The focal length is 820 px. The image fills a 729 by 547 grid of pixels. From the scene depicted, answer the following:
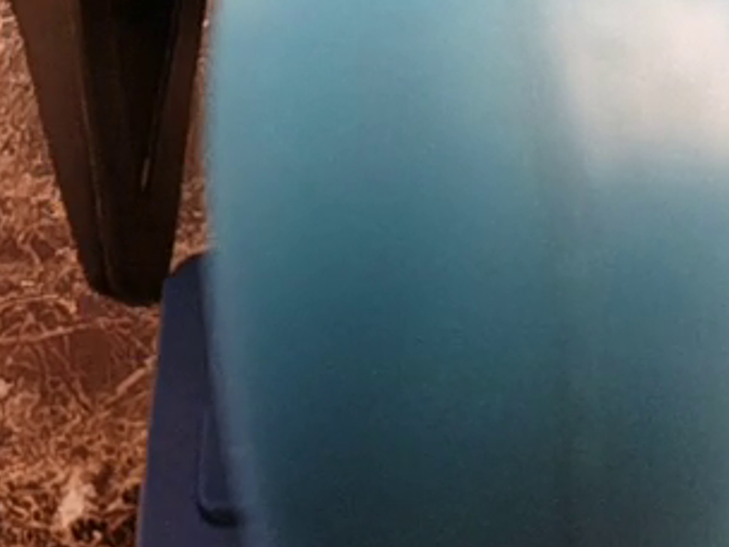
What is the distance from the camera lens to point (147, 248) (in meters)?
0.10

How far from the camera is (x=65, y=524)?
17.3 cm

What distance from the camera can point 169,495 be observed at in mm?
73

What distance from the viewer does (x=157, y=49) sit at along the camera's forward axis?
114 mm

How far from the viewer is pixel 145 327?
21.0cm

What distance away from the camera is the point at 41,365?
0.20m

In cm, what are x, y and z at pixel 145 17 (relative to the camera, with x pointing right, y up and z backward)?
(-3.2, 3.6, -11.1)

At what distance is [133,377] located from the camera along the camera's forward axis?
19.9cm

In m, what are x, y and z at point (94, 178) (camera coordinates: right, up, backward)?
(-0.032, 0.011, -0.092)

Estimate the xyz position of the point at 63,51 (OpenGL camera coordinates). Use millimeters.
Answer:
(-35, 25, -89)

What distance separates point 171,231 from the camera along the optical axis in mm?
112

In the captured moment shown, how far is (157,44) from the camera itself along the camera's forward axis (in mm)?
114
